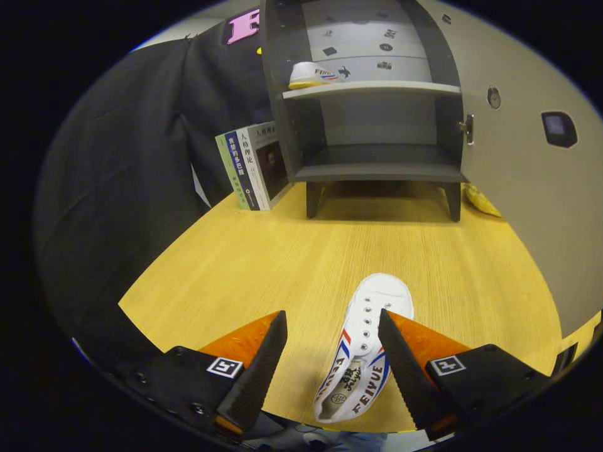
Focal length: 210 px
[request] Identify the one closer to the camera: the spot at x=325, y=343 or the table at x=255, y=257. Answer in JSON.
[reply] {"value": "spot at x=325, y=343"}
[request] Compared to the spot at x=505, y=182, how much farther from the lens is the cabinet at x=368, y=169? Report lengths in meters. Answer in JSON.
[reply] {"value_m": 0.212}
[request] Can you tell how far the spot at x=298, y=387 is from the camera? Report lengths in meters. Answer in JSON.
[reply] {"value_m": 0.167}
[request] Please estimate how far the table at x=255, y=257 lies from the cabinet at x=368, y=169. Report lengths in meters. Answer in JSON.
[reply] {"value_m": 0.284}
